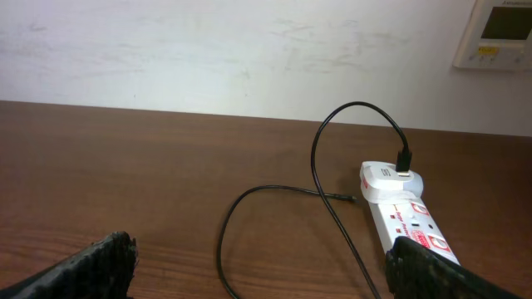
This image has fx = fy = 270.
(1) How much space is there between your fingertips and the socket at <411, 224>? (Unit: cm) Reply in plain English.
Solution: The gap is 27.8 centimetres.
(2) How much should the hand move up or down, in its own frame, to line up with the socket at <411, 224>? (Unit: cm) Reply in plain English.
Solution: Shift 13.6 centimetres down.
